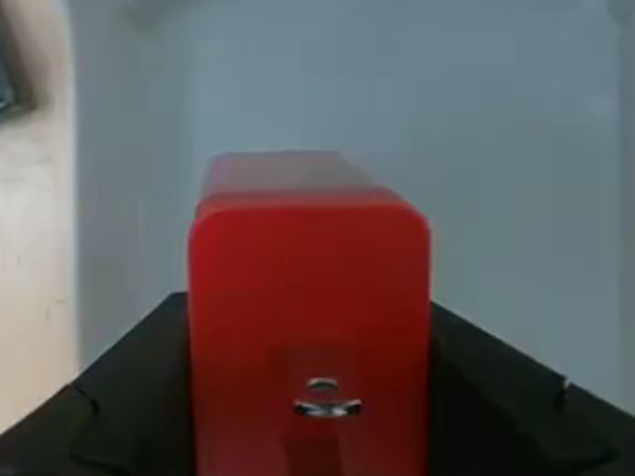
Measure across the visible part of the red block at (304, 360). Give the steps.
True size ≈ 2.8 cm
Endpoints: (193, 360), (425, 360)
Apparent size = 425 − 193 = 232 px
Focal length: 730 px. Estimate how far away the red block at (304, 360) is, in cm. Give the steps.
Depth = focal length × true size / apparent size = 730 × 2.8 / 232 = 8.8 cm
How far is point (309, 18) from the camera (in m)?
0.19
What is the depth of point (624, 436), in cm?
6.3
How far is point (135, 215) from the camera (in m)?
0.19
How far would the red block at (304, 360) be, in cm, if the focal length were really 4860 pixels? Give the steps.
Depth = focal length × true size / apparent size = 4860 × 2.8 / 232 = 58.7 cm
